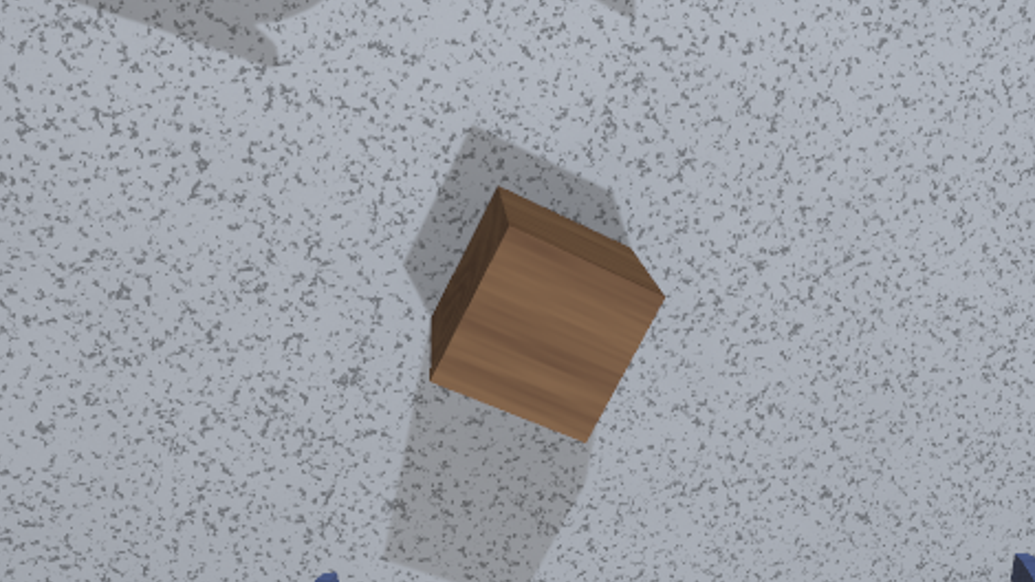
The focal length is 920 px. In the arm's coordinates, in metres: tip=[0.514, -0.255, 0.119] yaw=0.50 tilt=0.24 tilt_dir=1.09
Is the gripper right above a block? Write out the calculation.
Block: pixel (540, 316)
Where the gripper would land: (566, 302)
Gap right in the image ~ -0.007 m
Gap up in the image ~ -0.002 m
Image right, in the arm's axes = (cos(yaw), sin(yaw)) = (cos(0.50), sin(0.50)) = (0.878, 0.479)
Image up, in the arm's axes = (-sin(yaw), cos(yaw)) = (-0.479, 0.878)
Move = gap right * image right + gap up * image up = -0.007 * (0.878, 0.479) + (-0.002) * (-0.479, 0.878) = (-0.005, -0.005) m
New position = tip + move = (0.514, -0.255) + (-0.005, -0.005) = (0.509, -0.260) m
Distance to move = sqrt((-0.005)**2 + (-0.005)**2) = 0.007 m
Lined up (within 0.02 m)? 0.007 < 0.02, so yes
